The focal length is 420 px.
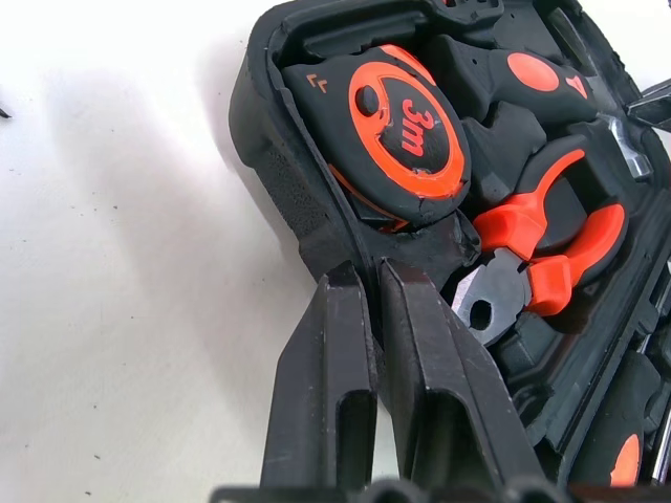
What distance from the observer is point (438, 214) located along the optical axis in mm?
118

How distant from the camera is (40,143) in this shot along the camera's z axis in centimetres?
10.8

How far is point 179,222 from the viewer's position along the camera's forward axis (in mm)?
118

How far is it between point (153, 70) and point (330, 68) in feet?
0.20

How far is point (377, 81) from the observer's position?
115mm

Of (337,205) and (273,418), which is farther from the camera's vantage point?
(337,205)

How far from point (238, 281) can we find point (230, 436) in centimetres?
4.2

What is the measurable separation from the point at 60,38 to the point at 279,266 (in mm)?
91

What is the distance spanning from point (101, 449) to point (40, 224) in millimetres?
56

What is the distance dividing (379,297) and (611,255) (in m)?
0.12

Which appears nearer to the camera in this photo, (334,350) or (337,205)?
(334,350)

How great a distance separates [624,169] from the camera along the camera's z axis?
183mm

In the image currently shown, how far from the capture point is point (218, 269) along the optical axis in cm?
11.9

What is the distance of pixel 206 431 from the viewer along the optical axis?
0.10 meters

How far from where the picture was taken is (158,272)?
11.2 centimetres

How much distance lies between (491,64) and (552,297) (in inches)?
3.41

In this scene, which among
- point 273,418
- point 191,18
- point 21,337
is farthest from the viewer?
point 191,18

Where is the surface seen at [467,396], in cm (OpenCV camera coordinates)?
(1.9, 2.1, 6.0)

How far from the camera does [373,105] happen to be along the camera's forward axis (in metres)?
0.11

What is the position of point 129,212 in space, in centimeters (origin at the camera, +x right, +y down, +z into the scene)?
(-5.6, -1.1, 11.3)

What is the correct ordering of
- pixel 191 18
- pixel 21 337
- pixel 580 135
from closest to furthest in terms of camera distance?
pixel 21 337, pixel 191 18, pixel 580 135

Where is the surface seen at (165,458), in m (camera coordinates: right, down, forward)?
(-0.041, 0.050, 0.099)

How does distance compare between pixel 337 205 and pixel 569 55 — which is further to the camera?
pixel 569 55
